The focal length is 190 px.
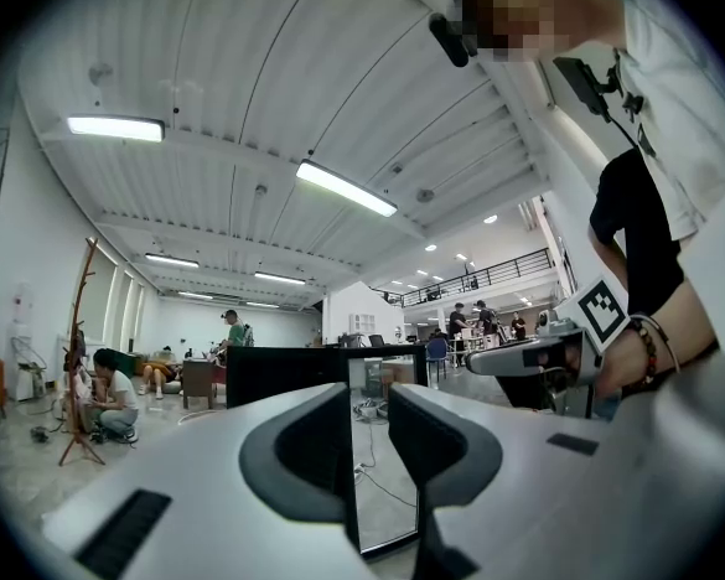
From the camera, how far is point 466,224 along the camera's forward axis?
101.27 inches

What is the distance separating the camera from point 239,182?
6.380 ft

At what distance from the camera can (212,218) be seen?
96.78 inches

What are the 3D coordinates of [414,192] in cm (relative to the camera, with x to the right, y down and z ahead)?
(70.6, -133.3, 234.5)

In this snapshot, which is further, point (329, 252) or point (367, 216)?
point (329, 252)

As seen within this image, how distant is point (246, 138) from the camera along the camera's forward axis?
1.412m

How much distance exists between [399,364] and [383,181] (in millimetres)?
2209

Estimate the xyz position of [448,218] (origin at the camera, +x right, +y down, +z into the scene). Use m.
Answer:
(1.369, -1.153, 2.753)

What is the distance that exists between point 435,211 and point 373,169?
127.2 cm

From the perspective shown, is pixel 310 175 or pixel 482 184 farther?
pixel 482 184

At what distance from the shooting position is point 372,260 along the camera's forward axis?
13.657ft

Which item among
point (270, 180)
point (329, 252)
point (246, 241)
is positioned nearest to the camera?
point (270, 180)

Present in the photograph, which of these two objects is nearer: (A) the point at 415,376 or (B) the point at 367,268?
(A) the point at 415,376

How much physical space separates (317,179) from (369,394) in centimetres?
186.4

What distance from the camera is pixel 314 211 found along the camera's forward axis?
2.649 m

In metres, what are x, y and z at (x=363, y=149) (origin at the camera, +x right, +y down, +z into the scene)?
(0.010, -1.496, 1.723)

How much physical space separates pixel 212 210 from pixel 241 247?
956mm

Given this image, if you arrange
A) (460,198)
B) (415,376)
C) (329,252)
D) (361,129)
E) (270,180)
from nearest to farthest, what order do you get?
(415,376) < (361,129) < (270,180) < (460,198) < (329,252)

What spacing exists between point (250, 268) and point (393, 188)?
12.647 ft

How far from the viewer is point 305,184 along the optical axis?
2.132 metres

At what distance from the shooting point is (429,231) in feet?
9.882

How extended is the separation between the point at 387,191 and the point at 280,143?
4.633ft

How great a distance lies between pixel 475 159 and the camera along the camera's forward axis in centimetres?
175.1
